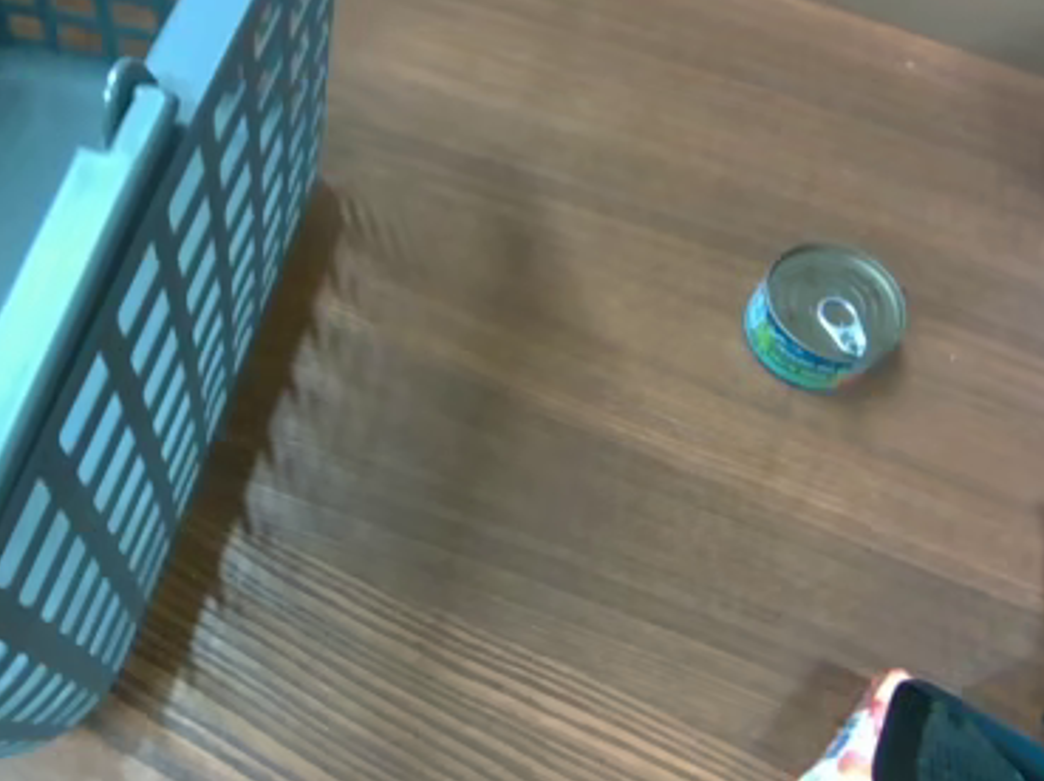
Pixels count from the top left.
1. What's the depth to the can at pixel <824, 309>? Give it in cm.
47.8 cm from the camera.
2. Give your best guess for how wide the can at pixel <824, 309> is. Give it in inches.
Approximately 3.2 in.
